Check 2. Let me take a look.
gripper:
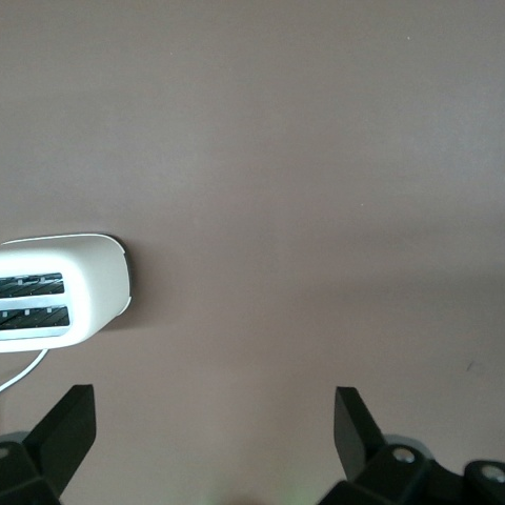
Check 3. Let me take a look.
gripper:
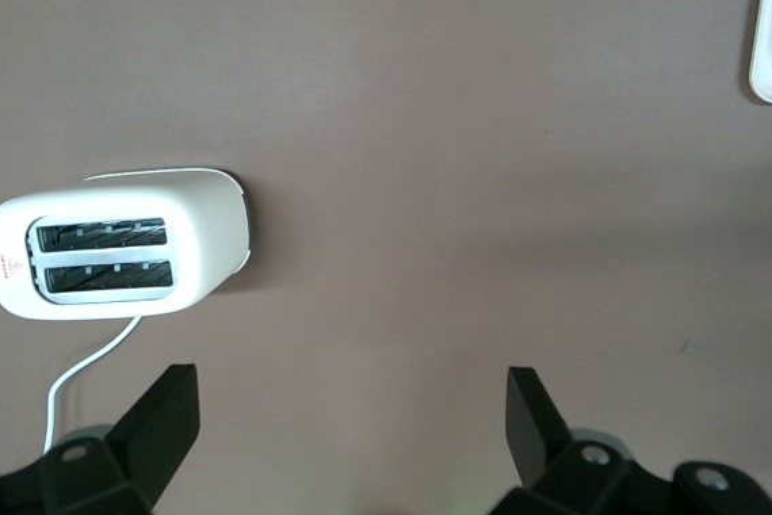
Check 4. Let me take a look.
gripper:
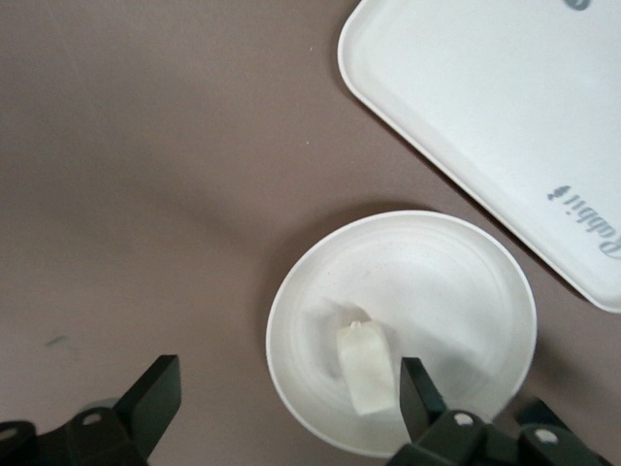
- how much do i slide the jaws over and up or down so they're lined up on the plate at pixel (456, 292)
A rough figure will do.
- right by 0.12 metres, up by 0.01 metres
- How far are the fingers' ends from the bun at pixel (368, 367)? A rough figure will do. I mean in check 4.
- ~0.12 metres
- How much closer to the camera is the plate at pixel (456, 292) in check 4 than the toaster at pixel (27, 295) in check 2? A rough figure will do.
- 0.23 metres
